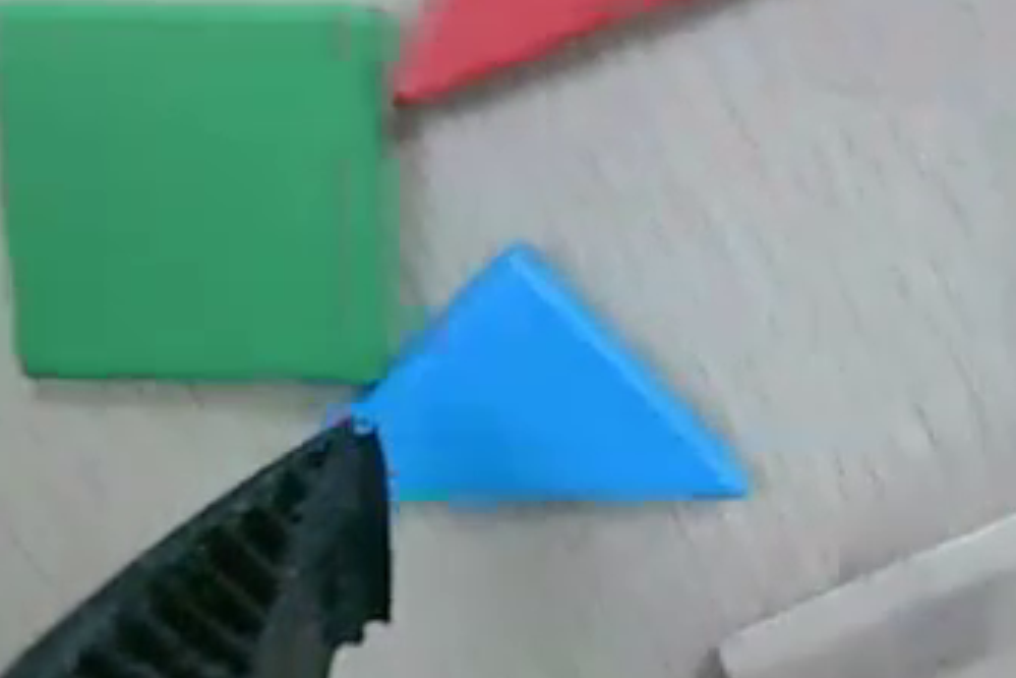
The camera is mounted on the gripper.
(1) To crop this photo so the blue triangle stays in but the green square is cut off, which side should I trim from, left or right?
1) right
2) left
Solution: 2) left
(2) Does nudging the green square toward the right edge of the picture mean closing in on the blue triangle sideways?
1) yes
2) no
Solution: 1) yes
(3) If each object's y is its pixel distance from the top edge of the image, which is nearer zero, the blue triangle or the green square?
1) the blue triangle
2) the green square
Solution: 2) the green square
